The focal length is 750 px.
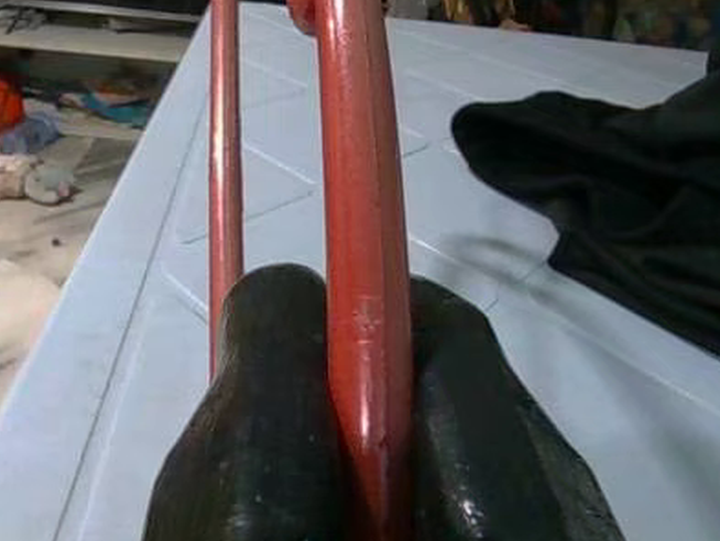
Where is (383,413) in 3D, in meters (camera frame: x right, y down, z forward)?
(0.002, 0.012, 0.065)

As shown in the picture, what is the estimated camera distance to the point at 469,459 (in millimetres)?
62

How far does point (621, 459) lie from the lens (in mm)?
226

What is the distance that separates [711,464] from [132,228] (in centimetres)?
22.5

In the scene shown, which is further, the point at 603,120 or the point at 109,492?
the point at 603,120

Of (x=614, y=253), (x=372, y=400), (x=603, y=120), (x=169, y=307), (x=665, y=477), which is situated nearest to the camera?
(x=372, y=400)

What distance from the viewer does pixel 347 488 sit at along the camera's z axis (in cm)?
6.4

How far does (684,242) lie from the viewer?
0.30 metres

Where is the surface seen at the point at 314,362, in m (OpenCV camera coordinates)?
(-0.004, 0.009, 0.071)

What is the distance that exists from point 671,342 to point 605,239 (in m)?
0.05

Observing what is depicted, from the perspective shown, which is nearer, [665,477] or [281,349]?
[281,349]

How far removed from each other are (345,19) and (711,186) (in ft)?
0.87

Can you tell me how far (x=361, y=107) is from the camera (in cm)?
7.5

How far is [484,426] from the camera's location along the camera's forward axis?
0.213ft

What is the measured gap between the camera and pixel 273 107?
0.47 metres

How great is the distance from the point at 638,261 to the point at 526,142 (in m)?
0.10

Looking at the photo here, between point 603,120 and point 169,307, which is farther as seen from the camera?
point 603,120

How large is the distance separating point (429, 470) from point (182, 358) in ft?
0.60

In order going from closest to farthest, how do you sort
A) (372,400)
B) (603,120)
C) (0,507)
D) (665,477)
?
(372,400)
(0,507)
(665,477)
(603,120)

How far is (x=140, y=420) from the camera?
207 mm

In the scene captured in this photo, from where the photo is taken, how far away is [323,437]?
0.06m

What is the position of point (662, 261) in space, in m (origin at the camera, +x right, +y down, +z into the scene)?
(0.114, -0.003, 0.293)
